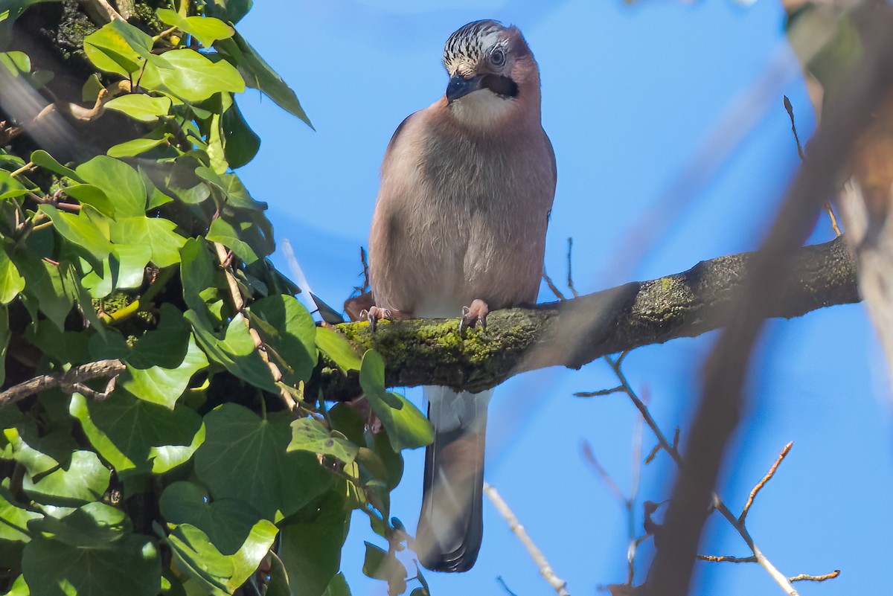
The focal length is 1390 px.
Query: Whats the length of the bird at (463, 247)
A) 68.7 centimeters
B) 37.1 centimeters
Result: B
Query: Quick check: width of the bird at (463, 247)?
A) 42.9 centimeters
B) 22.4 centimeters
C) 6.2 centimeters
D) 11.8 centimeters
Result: D
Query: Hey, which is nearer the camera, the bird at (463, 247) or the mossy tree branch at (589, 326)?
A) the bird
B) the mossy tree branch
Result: B
